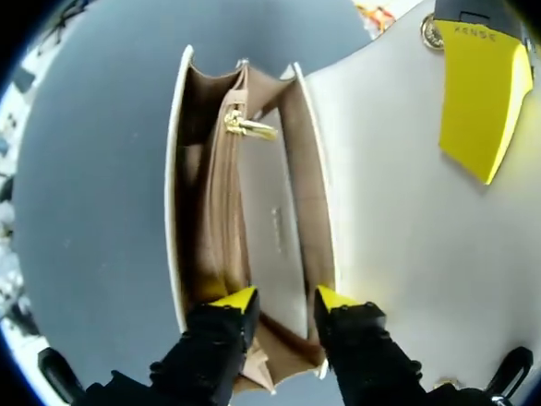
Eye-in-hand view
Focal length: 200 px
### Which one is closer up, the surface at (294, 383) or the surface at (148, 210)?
The closer one is the surface at (148, 210).

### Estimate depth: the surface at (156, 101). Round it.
It's 0.17 metres away.

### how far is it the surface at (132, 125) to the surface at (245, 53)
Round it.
Straight line: 0.17 metres.

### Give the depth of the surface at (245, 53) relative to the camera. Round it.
The depth is 0.21 metres.

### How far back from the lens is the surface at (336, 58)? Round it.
The surface at (336, 58) sits about 0.27 metres away.

